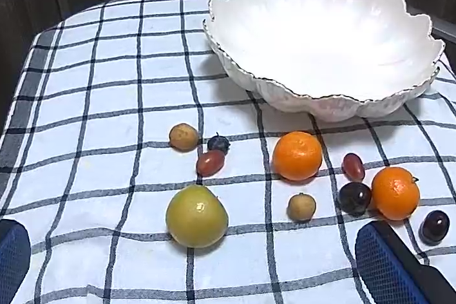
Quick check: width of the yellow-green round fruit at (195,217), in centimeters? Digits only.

4.3

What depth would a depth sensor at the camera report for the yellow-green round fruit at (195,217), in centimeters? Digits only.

27.5

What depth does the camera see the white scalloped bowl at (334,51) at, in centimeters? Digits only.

48.7

